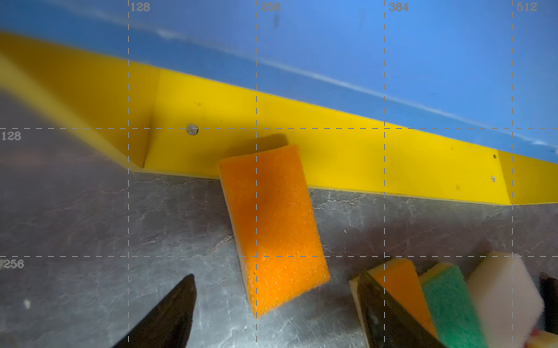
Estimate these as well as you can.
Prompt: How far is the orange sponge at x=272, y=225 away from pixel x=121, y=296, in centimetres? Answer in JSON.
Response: {"value_cm": 11.8}

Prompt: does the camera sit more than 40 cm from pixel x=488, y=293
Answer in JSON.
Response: {"value": false}

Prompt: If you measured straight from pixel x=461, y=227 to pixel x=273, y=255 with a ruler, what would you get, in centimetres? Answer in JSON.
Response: {"value_cm": 28.4}

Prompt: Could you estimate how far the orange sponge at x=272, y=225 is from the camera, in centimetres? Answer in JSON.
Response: {"value_cm": 16.3}

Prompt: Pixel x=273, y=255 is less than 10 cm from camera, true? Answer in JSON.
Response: {"value": false}

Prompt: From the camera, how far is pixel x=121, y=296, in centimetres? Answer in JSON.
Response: {"value_cm": 14.0}

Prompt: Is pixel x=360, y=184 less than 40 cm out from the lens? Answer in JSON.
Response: {"value": true}

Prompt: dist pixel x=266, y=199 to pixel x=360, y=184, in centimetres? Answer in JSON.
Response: {"value_cm": 11.4}

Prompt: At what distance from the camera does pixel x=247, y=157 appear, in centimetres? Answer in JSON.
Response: {"value_cm": 16.2}

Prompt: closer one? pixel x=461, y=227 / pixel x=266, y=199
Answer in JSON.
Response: {"value": "pixel x=266, y=199"}

